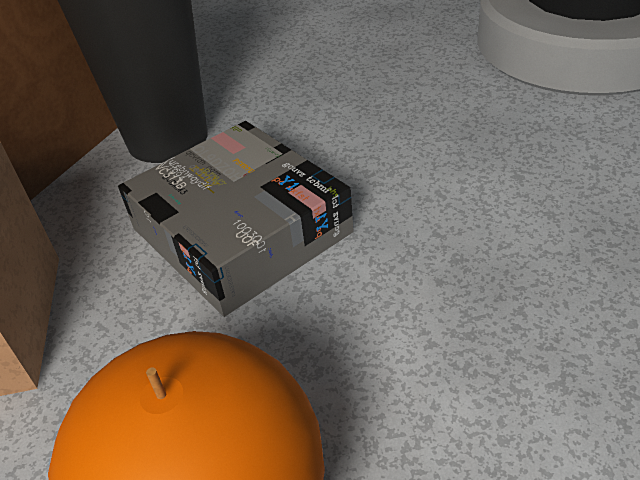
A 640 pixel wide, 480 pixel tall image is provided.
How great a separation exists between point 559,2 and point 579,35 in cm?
2.9

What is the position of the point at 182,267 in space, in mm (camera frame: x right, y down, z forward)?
(-62, 12, 292)

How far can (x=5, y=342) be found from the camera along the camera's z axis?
240 mm

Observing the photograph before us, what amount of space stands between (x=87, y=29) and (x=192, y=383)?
212mm

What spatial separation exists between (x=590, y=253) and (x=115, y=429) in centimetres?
21.8

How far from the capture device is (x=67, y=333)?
11.08 inches

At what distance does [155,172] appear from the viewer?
1.028ft

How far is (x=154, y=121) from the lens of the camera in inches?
13.71

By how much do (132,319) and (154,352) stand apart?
0.109 meters

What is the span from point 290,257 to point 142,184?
0.263 ft

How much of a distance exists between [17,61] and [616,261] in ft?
0.985

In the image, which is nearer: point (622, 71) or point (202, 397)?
point (202, 397)

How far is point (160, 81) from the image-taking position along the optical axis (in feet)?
1.092

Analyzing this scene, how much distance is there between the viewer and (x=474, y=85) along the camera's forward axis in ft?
1.320

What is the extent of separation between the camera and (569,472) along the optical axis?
0.714ft

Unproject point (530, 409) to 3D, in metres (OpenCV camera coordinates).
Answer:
(0.076, 0.061, 0.236)

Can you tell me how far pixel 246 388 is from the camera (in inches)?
6.80

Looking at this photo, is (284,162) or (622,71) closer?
(284,162)

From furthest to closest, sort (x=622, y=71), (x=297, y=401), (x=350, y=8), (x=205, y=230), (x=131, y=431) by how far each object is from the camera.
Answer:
(x=350, y=8) → (x=622, y=71) → (x=205, y=230) → (x=297, y=401) → (x=131, y=431)

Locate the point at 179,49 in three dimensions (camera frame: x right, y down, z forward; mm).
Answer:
(-71, -97, 330)

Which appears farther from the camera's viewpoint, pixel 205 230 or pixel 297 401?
pixel 205 230

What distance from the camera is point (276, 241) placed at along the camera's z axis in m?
0.278

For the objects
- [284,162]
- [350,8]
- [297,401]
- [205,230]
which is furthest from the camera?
[350,8]
